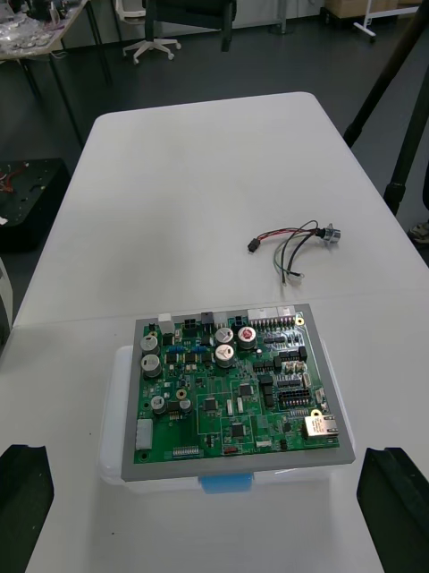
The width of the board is 17.1 cm.
